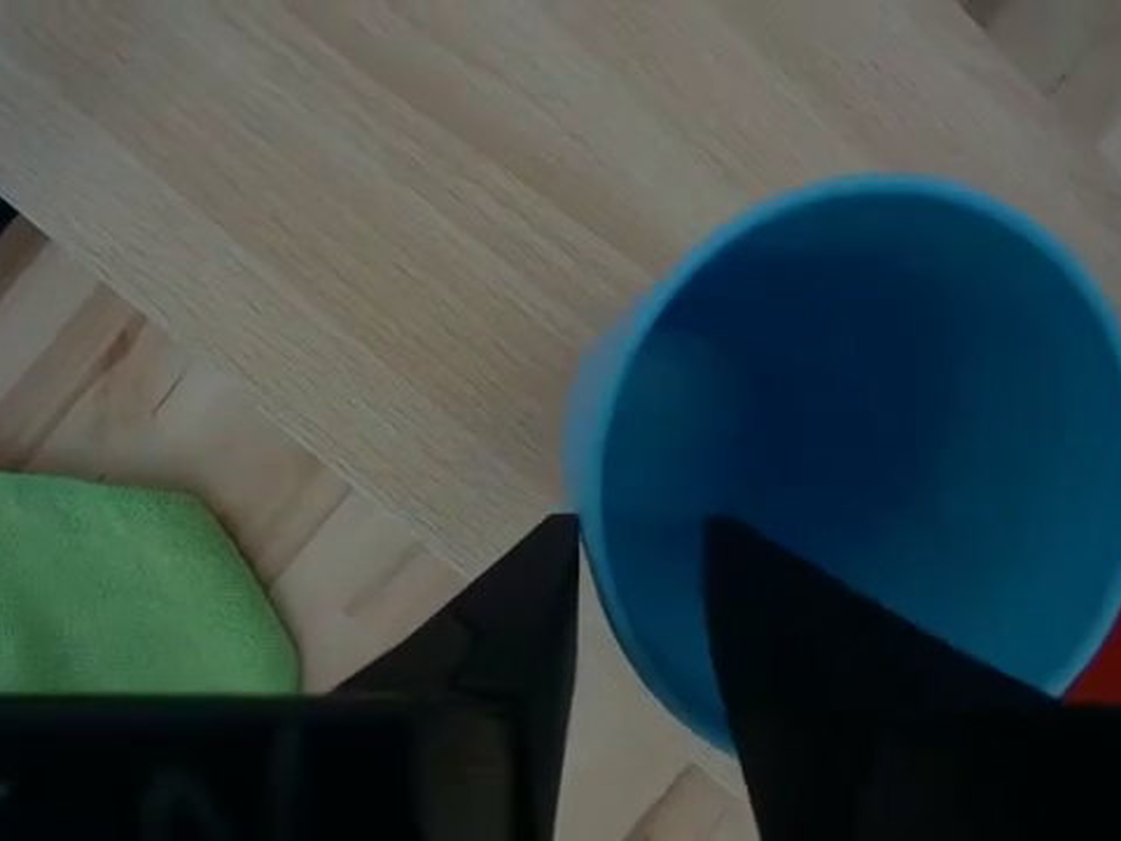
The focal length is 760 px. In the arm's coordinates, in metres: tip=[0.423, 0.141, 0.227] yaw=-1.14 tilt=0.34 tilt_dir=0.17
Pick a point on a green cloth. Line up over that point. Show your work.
Green cloth: pixel (26, 582)
Going straight down, the gripper lands at: (594, 494)
Offset right in the picture ~ -0.227 m
Offset up in the picture ~ -0.050 m
Picture right, in the arm's axes = (cos(yaw), sin(yaw)) = (cos(-1.14), sin(-1.14)) = (0.418, -0.909)
Picture up, in the arm's axes = (-sin(yaw), cos(yaw)) = (0.909, 0.418)
Move = offset right * picture right + offset up * picture up = -0.227 * (0.418, -0.909) + (-0.050) * (0.909, 0.418) = (-0.140, 0.185) m
Goal = tip + move = (0.423, 0.141) + (-0.140, 0.185) = (0.283, 0.326) m
Length of the move = sqrt((-0.140)**2 + 0.185**2) = 0.232 m
Lined up to begin with (within 0.02 m)? 0.232 >= 0.02, so no
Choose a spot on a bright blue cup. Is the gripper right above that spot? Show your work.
Bright blue cup: pixel (944, 454)
Going straight down, the gripper lands at: (594, 494)
Offset right in the picture ~ 0.054 m
Offset up in the picture ~ 0.014 m
Picture right, in the arm's axes = (cos(yaw), sin(yaw)) = (cos(-1.14), sin(-1.14)) = (0.418, -0.909)
Picture up, in the arm's axes = (-sin(yaw), cos(yaw)) = (0.909, 0.418)
Move = offset right * picture right + offset up * picture up = 0.054 * (0.418, -0.909) + 0.014 * (0.909, 0.418) = (0.035, -0.043) m
Goal = tip + move = (0.423, 0.141) + (0.035, -0.043) = (0.458, 0.098) m
Length of the move = sqrt(0.035**2 + (-0.043)**2) = 0.055 m
Lined up (within 0.02 m)? 0.055 >= 0.02, so no
